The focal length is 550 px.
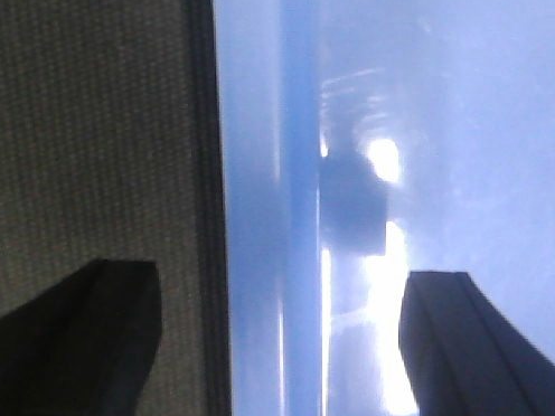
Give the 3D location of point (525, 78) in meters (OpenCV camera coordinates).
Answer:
(0.073, -0.038, 0.163)

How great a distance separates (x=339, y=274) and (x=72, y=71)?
10.4 centimetres

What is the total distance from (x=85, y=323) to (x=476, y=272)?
0.415ft

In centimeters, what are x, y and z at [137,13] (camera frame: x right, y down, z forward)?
(-4.2, -5.8, 16.1)

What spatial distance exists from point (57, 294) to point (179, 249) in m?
0.076

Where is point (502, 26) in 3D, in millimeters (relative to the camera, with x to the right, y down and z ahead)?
(66, -53, 160)

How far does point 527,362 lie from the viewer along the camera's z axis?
0.285 ft

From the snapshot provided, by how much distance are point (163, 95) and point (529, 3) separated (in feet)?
0.361

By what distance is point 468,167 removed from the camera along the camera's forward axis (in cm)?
17.0

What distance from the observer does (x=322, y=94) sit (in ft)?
0.545

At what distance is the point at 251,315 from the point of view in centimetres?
15.1

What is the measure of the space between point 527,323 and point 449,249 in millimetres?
35

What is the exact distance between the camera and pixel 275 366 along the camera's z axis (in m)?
0.154

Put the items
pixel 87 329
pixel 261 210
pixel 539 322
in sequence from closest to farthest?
pixel 87 329, pixel 261 210, pixel 539 322

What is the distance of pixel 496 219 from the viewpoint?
0.173m

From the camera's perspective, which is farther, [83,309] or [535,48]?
[535,48]

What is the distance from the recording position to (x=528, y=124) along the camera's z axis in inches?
6.54

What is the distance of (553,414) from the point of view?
75 mm

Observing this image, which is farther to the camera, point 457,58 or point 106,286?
point 457,58

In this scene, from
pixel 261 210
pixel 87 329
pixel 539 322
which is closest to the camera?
pixel 87 329

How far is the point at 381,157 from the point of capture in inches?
6.71

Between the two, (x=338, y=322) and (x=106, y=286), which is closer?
(x=106, y=286)

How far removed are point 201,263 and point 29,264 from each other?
55 mm
